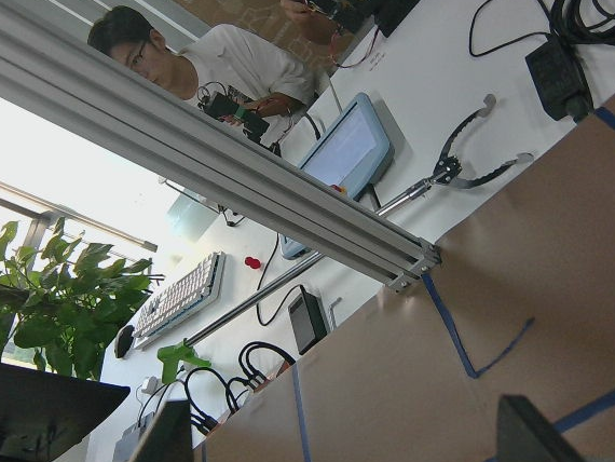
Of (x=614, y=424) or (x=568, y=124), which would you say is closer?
(x=614, y=424)

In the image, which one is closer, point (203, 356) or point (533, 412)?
point (533, 412)

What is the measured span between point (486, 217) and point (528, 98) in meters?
0.220

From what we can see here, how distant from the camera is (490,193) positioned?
0.636 meters

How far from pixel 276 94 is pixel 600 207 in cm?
107.8

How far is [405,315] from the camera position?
57.0cm

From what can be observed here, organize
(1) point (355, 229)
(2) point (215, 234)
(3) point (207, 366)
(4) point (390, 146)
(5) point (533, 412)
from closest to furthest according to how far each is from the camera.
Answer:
(5) point (533, 412) < (1) point (355, 229) < (4) point (390, 146) < (3) point (207, 366) < (2) point (215, 234)

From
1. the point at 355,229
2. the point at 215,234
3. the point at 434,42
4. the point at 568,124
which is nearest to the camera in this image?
the point at 355,229

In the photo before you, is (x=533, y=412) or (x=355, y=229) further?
(x=355, y=229)

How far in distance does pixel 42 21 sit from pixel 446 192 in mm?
525

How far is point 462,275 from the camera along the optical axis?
527 mm

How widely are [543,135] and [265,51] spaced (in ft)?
3.306

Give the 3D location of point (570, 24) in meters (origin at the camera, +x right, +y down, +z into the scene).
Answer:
(0.334, -0.263, 0.627)

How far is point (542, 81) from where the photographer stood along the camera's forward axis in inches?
23.82

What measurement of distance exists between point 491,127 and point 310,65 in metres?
0.871

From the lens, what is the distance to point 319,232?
1.640 ft

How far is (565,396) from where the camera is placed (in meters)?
0.401

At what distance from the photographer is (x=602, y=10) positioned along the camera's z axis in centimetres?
59.2

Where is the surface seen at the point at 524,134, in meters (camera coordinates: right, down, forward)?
(0.276, -0.123, 0.632)

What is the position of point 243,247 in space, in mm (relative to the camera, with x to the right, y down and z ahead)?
(-147, 38, 1141)

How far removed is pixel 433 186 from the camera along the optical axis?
72.0cm

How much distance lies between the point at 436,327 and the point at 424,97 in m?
0.446

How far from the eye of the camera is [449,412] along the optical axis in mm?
478
